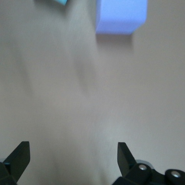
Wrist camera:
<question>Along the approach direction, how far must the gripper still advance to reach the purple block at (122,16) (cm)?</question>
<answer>4.4 cm</answer>
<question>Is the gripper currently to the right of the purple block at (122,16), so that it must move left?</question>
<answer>nope</answer>
